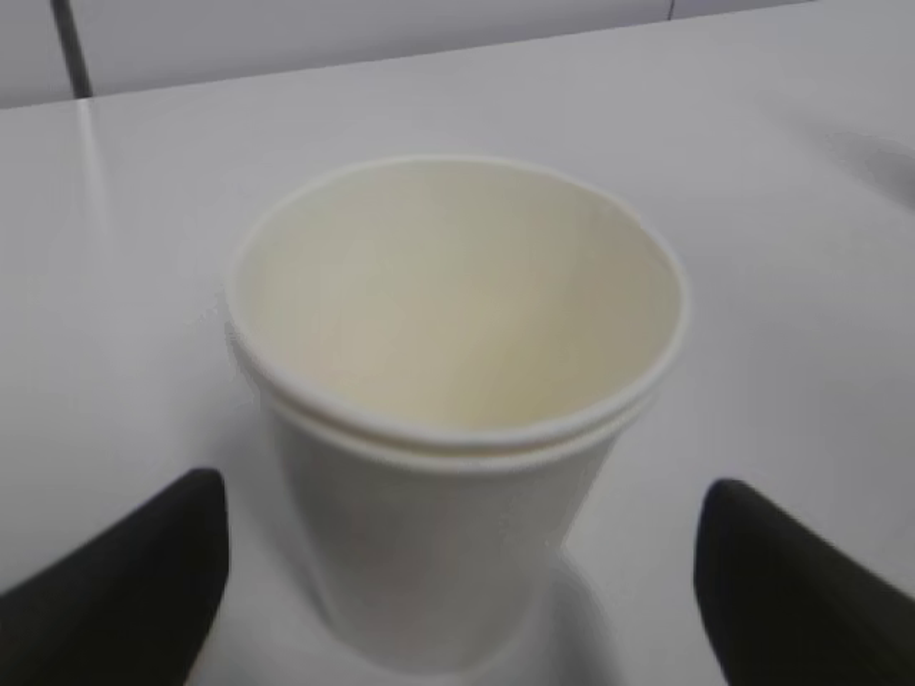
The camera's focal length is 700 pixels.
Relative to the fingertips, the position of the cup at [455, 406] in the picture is higher.
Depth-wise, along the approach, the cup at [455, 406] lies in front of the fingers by 2.3 inches.
